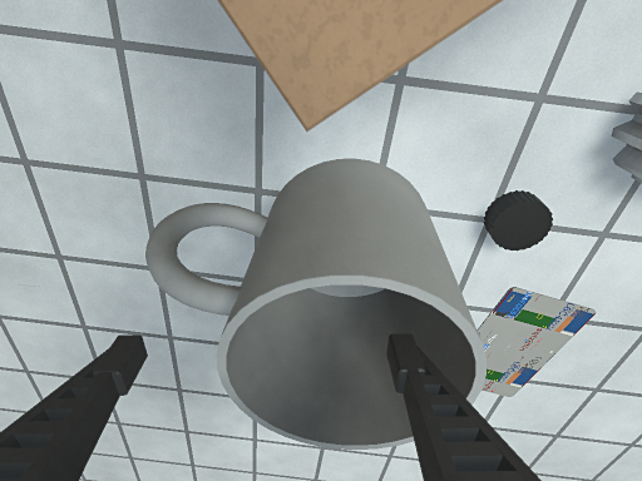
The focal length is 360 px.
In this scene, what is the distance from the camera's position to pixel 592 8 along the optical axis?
0.127 m

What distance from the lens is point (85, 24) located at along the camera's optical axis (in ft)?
0.457

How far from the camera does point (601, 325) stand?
0.206 metres

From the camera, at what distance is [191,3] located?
0.438 feet

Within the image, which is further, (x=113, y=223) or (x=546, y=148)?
(x=113, y=223)

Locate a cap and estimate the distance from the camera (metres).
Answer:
(518,221), 0.161 metres

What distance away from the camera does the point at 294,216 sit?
127 mm

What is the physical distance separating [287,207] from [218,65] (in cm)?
6.5

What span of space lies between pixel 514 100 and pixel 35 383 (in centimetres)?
36.5

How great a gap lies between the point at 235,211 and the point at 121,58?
7.7 centimetres

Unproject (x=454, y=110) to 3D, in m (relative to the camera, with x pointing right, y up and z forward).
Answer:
(0.056, 0.054, 0.148)

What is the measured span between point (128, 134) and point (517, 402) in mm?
291

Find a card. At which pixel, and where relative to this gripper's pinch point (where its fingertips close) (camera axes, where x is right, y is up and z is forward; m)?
(526, 336), offset (0.141, -0.022, 0.093)

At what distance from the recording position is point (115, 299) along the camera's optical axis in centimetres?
21.9

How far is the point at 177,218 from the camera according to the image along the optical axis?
5.25 inches

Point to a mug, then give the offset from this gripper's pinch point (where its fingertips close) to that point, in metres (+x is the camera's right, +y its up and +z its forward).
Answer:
(335, 331), offset (0.025, -0.011, 0.059)

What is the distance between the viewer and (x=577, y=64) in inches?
5.37

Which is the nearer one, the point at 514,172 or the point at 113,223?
the point at 514,172

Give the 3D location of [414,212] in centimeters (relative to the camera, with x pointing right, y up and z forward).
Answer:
(3.5, 1.1, 13.4)

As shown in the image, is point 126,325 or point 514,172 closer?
point 514,172
